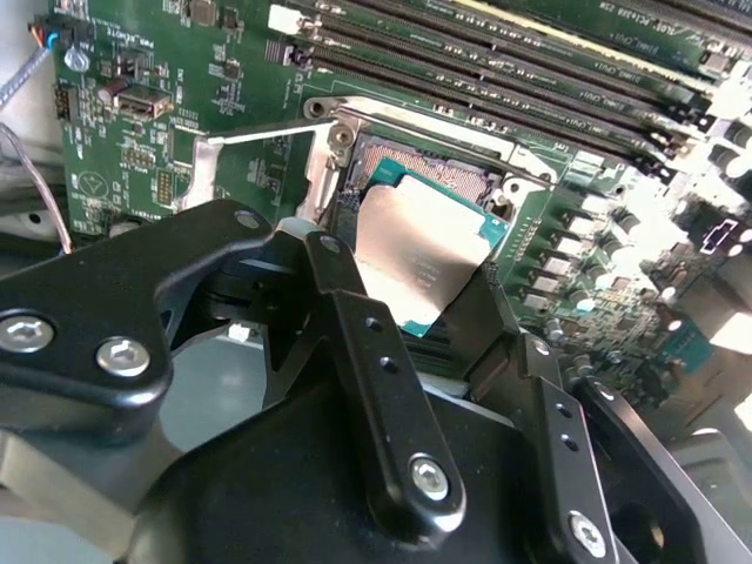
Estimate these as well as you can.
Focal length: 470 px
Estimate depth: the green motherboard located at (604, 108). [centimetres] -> 16.7 cm
